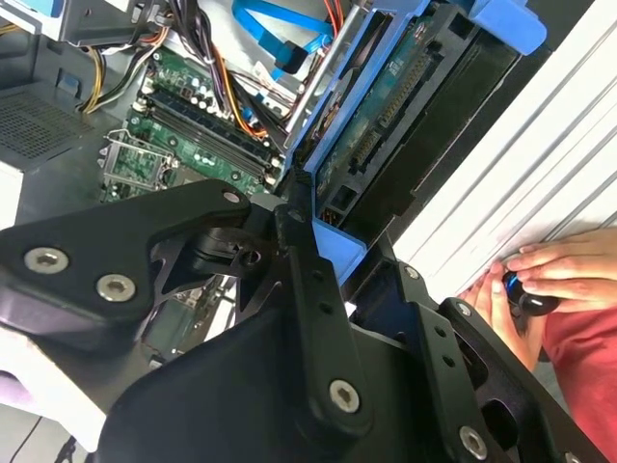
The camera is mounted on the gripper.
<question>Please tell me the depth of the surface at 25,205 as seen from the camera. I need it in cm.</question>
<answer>~30.9 centimeters</answer>
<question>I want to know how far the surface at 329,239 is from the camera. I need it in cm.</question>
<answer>~12.1 centimeters</answer>
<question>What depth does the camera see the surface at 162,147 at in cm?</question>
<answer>~41.3 centimeters</answer>
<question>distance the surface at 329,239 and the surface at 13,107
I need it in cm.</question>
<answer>~36.0 centimeters</answer>
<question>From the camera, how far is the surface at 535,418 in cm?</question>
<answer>~8.7 centimeters</answer>
